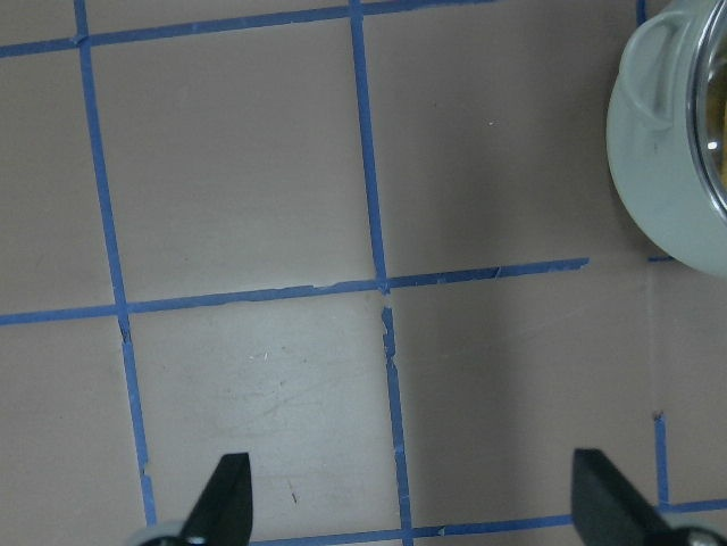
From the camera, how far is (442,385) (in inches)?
18.93

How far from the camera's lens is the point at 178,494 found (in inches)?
19.52

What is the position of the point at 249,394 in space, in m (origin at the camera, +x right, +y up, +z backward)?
(-0.108, -0.109, -0.485)

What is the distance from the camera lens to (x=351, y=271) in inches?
18.59

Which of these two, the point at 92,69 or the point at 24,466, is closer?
the point at 92,69

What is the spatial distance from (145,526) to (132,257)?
0.255 m

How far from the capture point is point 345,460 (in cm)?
48.9

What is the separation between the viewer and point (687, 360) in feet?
1.558

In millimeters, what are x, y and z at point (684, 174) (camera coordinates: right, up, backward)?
(207, 65, -342)

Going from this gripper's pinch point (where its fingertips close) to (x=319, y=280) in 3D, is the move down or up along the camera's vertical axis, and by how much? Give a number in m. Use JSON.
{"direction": "up", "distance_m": 0.053}

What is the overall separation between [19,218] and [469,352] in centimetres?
42.2

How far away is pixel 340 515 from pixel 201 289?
0.811 ft

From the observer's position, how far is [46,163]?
46.7 centimetres

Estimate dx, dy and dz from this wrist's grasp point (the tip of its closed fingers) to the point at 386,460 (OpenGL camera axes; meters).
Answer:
(0.006, -0.114, -0.328)

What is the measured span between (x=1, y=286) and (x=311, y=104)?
1.072 ft

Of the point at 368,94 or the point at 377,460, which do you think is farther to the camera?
the point at 377,460

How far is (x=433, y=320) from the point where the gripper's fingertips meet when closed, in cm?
31.9

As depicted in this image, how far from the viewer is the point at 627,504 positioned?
0.114 metres

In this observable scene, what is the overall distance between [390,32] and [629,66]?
20.2 centimetres

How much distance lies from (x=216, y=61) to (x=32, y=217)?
0.216 metres

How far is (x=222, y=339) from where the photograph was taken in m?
0.480

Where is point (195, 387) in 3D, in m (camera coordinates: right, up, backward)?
(-0.157, -0.103, -0.485)

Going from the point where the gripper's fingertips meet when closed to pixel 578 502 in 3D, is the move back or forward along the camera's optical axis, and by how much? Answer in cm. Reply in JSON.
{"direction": "back", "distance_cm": 1.9}

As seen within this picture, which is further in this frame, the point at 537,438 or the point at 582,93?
the point at 537,438

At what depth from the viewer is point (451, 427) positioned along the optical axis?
48.5 cm
